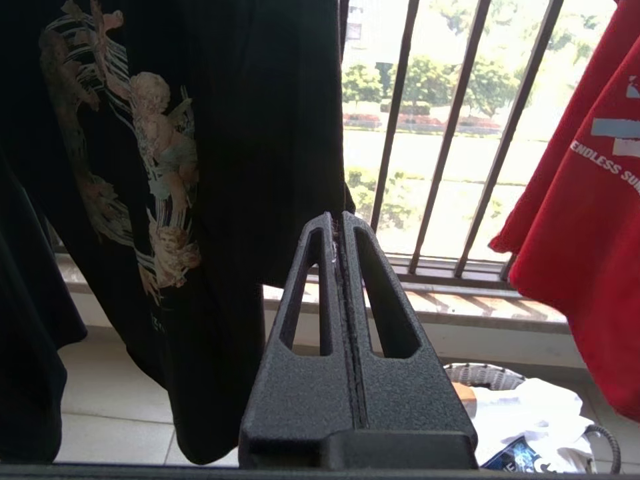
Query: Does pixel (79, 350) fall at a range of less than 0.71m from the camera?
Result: no
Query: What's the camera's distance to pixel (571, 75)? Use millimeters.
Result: roughly 935mm
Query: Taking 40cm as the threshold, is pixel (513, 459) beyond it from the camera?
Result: yes
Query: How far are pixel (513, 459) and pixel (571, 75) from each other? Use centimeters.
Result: roughly 77.8cm
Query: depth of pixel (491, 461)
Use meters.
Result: roughly 0.793m
